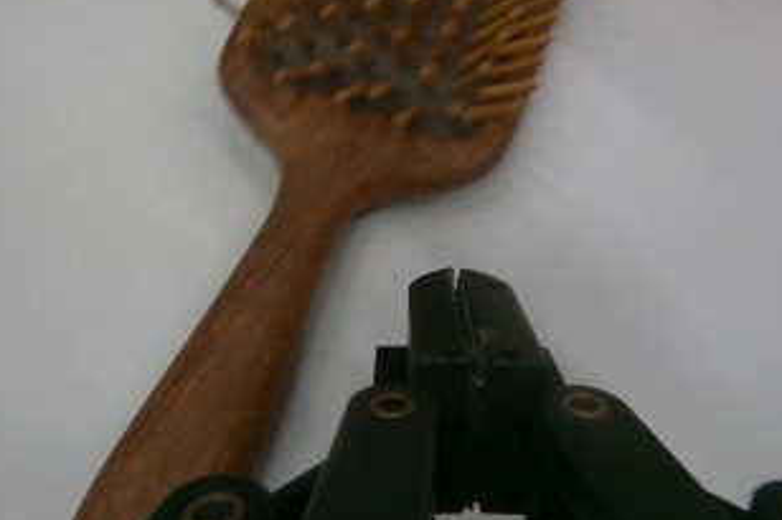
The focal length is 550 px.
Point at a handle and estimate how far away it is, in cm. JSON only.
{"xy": [201, 424], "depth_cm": 11.2}
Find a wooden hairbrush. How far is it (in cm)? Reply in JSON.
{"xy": [379, 77], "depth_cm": 14.0}
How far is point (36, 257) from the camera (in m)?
0.139
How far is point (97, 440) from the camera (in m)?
0.126
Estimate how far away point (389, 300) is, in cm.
14.3
